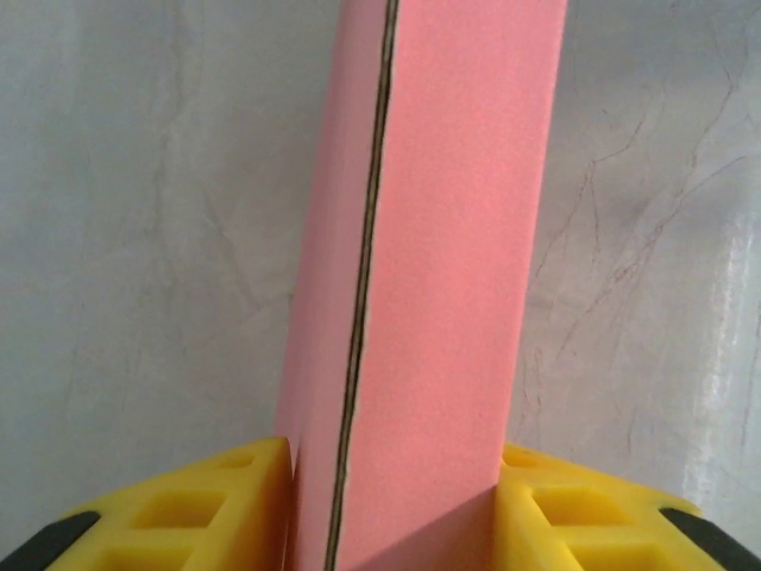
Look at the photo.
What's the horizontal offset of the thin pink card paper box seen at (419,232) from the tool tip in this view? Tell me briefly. Just about 0.5cm right.
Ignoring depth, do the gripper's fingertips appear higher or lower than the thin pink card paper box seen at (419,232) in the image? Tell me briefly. The gripper's fingertips are lower in the image.
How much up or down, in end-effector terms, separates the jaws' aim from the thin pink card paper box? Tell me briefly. Should be 5.2cm up.
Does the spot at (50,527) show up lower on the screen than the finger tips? Yes.
